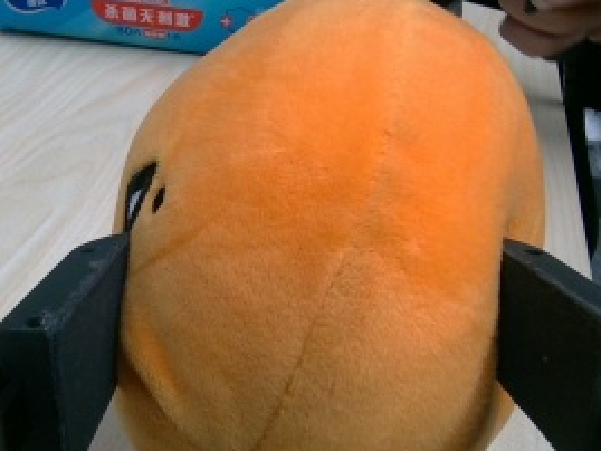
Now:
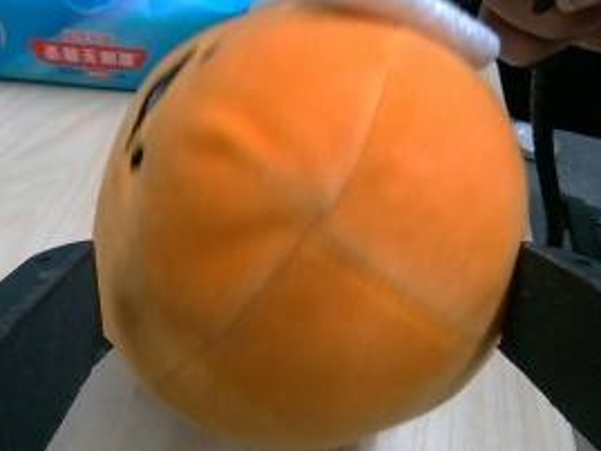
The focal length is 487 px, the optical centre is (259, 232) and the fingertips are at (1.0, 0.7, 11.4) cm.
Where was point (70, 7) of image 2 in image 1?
out of view
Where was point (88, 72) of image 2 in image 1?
[144, 32]
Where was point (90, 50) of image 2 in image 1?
[148, 10]
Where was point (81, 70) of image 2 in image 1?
[138, 29]
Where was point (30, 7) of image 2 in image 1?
out of view
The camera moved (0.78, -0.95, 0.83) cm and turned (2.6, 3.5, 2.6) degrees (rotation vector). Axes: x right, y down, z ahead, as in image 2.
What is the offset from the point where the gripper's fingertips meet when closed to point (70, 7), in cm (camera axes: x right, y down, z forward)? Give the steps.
Match in image 1: out of view, so can't triangulate
Estimated depth ≈ 24.8 cm
Right of the camera ≈ -9.7 cm
Down from the camera ≈ -11.6 cm
From the fingertips = (right, down, depth) - fingertips = (-9.7, -11.6, 24.8) - (1.0, 0.7, 11.4) = (-10.7, -12.3, 13.4) cm
Would the fingertips close on that exact spot? no
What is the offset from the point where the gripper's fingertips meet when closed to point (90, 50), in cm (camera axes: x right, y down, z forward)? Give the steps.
Match in image 1: (148, 10)
Lens distortion: small
Without the rotation = (148, 10) rotated by (-2.6, -3.5, -2.6) degrees = (109, 39)
Shift in x = 109 - 90 = 19 px
Pixels from centre = 109 - 259 = -150 px
Depth = (focal length * move right - pixels from centre * move ahead) / shift = (487 * 0.78 - (-150) * 0.83) / 19 = (379.86 - (-124.5)) / 19 = 504.36 / 19 = 26.5 cm
Right of the camera = (x - centre x) * depth / focal length = (90 - 259) * 26.5 / 487 = -9.2 cm
Down from the camera = (y - centre y) * depth / focal length = (50 - 232) * 26.5 / 487 = -9.9 cm
From the fingertips = (right, down, depth) - fingertips = (-9.2, -9.9, 26.5) - (1.0, 0.7, 11.4) = (-10.2, -10.6, 15.1) cm
Would the fingertips close on that exact spot? no
